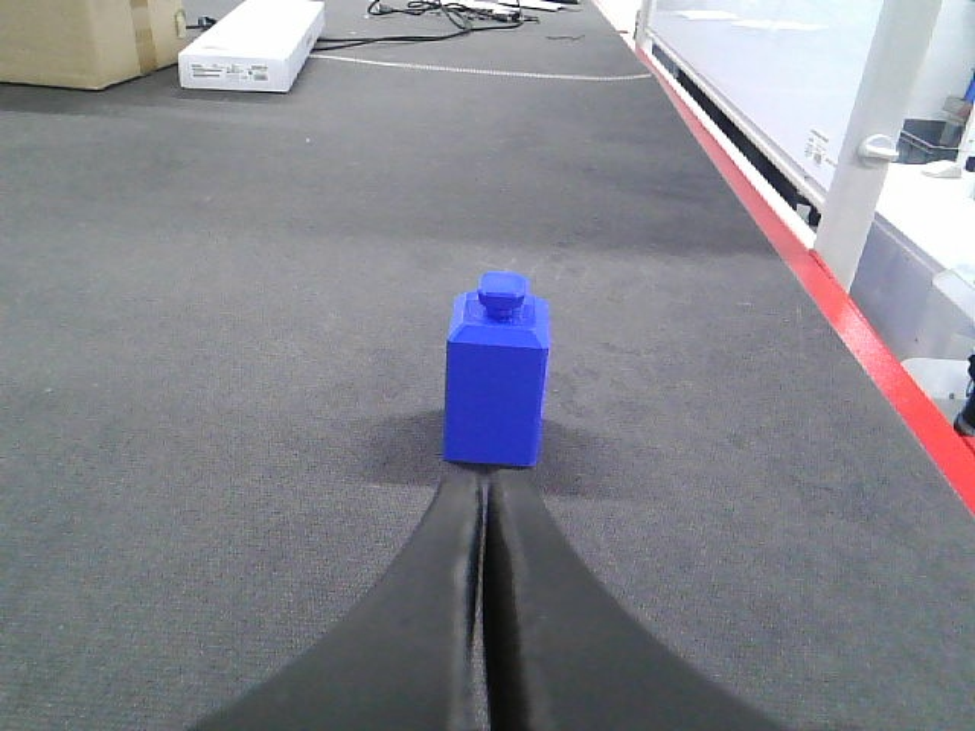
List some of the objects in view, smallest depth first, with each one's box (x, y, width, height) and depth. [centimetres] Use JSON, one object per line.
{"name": "blue plastic bottle", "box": [443, 271, 107, 195], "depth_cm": 33.9}
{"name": "cardboard box", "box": [0, 0, 186, 90], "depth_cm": 94.8}
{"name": "white power strip", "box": [178, 0, 146, 93], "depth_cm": 108.4}

